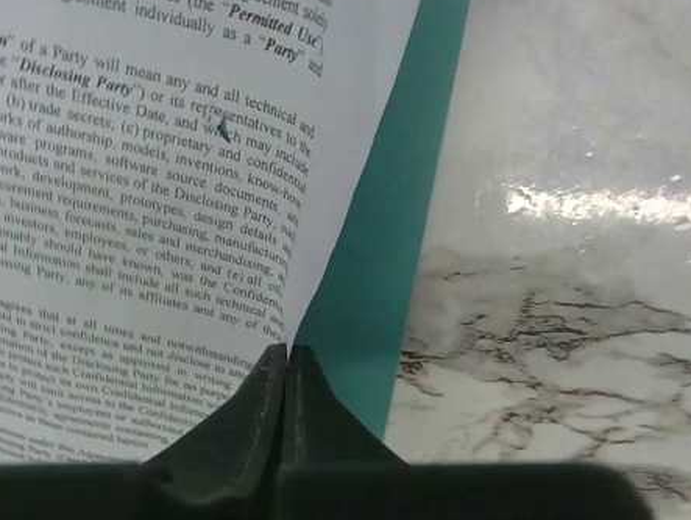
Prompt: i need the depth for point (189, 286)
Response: 15.8 centimetres

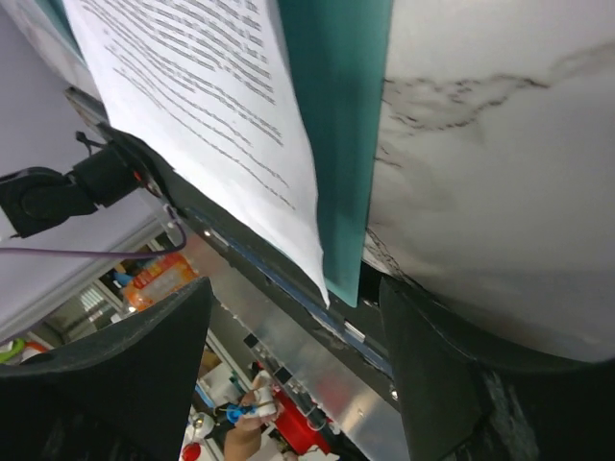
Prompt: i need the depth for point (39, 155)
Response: 65.8 centimetres

